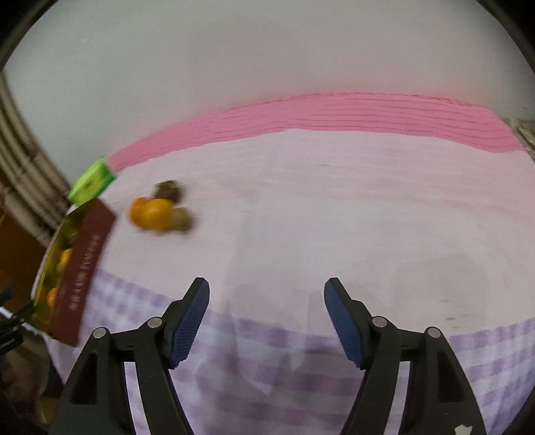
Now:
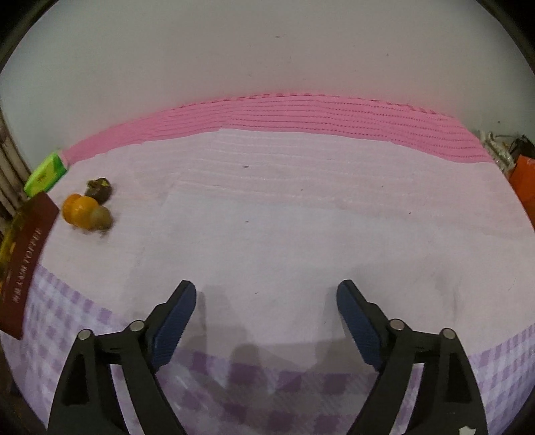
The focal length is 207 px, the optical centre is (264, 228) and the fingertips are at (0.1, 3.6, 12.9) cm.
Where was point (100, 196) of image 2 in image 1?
[173, 197]
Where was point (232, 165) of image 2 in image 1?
[310, 164]
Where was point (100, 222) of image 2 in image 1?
[181, 222]
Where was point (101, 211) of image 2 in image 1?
[181, 212]
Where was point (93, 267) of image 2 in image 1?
[177, 268]
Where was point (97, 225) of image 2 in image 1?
[176, 226]
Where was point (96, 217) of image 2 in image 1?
[177, 217]
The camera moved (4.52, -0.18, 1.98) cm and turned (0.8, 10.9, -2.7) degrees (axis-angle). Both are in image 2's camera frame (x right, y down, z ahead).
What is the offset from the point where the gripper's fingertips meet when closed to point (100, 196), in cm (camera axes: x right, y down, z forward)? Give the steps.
Match in image 1: (173, 197)
Lens distortion: too large to triangulate
Depth ≈ 19.1 cm
Right of the camera ≈ -19.9 cm
Down from the camera ≈ -3.8 cm
From the fingertips = (right, down, depth) − fingertips = (-19.9, -3.8, 19.1) − (0.1, 3.6, 12.9) = (-20.0, -7.4, 6.2) cm
If I closed now, would that point be between the fingertips? no
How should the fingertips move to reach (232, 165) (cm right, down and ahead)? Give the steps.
Match in image 1: (310, 164)
Lens distortion: too large to triangulate
Depth ≈ 20.4 cm
Right of the camera ≈ -3.2 cm
Down from the camera ≈ -6.4 cm
From the fingertips = (right, down, depth) − fingertips = (-3.2, -6.4, 20.4) − (0.1, 3.6, 12.9) = (-3.3, -10.0, 7.5) cm
If I closed now, would that point be between the fingertips? no
